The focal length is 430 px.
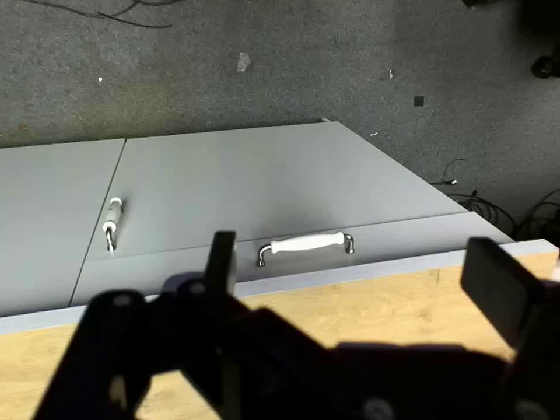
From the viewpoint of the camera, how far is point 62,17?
1011mm

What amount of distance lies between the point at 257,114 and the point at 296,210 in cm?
58.7

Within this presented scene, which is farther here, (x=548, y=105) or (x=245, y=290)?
(x=548, y=105)

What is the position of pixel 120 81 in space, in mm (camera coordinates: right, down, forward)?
(-415, -333, 1096)

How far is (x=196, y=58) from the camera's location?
3.652ft

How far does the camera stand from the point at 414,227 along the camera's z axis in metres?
0.647

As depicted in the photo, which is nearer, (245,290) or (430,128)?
(245,290)

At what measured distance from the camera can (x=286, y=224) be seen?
2.152 feet

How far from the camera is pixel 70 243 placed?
0.611m

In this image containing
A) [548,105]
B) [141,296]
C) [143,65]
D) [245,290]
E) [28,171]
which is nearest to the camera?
[141,296]

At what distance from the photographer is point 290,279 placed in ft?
1.678

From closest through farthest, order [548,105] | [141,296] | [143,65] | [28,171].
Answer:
[141,296] < [28,171] < [143,65] < [548,105]

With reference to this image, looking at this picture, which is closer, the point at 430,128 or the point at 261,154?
the point at 261,154

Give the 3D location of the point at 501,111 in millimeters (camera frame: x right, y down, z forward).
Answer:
(697, -310, 1386)

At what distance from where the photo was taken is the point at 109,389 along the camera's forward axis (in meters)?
0.079

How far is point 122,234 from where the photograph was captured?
63.4cm

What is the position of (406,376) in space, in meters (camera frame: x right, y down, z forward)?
(0.026, 0.034, 0.089)

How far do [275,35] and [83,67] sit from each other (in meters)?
0.503

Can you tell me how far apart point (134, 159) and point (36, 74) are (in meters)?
0.409

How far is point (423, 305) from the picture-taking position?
0.557 metres

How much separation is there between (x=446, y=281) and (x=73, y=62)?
99.9 centimetres

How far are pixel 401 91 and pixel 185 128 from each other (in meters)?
0.640

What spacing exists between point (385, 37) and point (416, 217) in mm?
731
